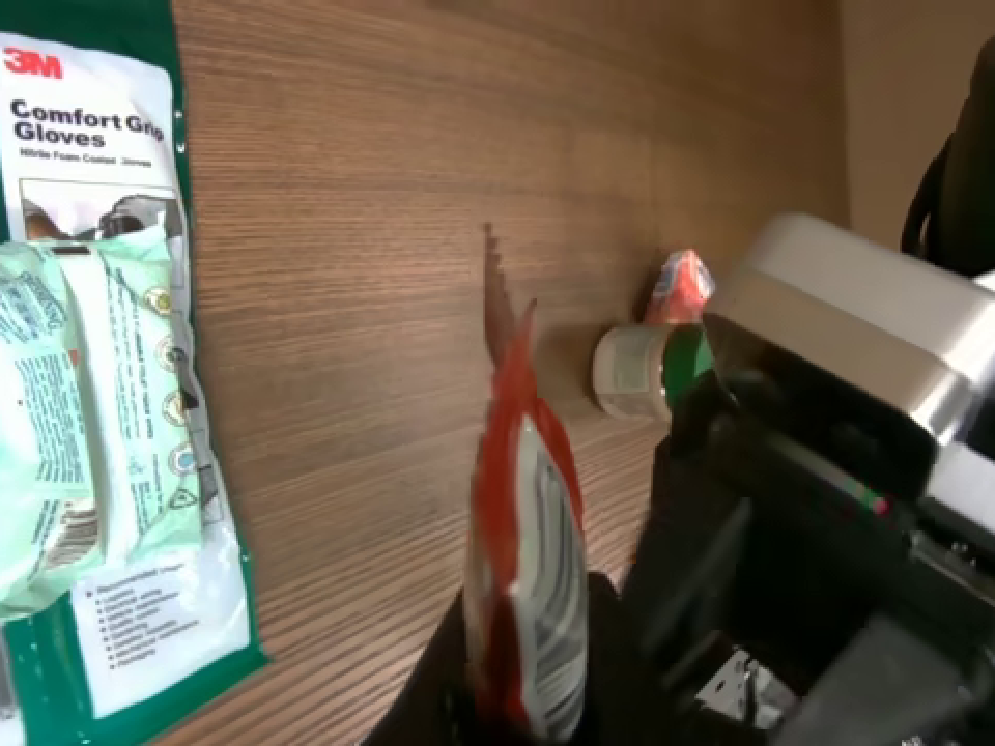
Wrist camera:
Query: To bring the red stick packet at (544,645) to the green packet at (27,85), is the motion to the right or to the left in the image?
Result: left
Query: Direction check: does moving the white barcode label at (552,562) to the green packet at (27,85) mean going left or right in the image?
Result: left
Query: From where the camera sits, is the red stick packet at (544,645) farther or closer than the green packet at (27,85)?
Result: closer
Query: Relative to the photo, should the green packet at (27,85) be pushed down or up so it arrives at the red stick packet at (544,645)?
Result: down
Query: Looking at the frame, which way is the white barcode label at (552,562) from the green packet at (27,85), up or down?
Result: down
